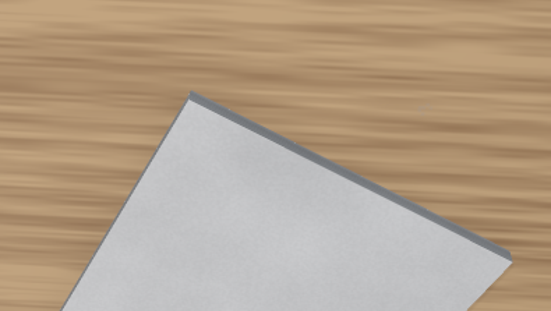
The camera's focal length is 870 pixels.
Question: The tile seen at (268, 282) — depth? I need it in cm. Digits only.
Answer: 20

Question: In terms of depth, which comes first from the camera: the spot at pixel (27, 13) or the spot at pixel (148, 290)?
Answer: spot at pixel (27, 13)

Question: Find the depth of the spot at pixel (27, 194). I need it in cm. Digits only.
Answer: 19

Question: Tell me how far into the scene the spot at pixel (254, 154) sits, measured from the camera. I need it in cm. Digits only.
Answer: 18

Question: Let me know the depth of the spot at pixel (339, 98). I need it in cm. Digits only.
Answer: 18

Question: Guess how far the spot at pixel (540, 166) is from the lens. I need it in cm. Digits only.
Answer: 18

